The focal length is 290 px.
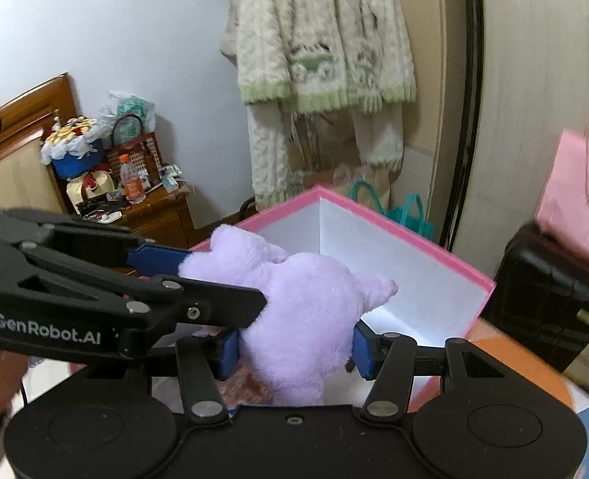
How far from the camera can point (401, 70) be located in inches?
30.02

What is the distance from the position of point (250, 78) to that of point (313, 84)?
17.0 centimetres

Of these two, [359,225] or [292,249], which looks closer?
[359,225]

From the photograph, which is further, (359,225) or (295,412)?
(359,225)

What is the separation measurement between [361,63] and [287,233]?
2.314 ft

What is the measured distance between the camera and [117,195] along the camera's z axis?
91.8cm

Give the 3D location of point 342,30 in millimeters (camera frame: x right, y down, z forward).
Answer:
(134, -586, 678)

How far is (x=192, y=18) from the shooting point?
95.1 cm

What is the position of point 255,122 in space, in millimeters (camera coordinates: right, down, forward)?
(-107, -331, 792)

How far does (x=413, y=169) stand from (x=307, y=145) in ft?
1.744

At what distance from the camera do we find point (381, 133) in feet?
3.277

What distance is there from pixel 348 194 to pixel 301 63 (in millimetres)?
457

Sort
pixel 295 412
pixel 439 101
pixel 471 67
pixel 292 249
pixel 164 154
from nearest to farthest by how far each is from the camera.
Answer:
pixel 295 412
pixel 292 249
pixel 471 67
pixel 439 101
pixel 164 154

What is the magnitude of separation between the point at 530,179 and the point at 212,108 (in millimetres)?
1267

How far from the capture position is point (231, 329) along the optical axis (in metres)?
0.122

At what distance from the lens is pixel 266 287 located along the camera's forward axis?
13.5cm

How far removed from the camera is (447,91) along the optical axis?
0.823 m

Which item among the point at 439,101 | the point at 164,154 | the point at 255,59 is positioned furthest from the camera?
the point at 164,154

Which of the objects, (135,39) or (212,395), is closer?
(212,395)

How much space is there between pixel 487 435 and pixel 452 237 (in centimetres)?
105.1

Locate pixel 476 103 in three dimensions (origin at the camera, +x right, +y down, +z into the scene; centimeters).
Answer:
(52.6, -40.4, 68.3)

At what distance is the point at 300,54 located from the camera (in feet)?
2.175

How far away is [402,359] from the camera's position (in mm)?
81
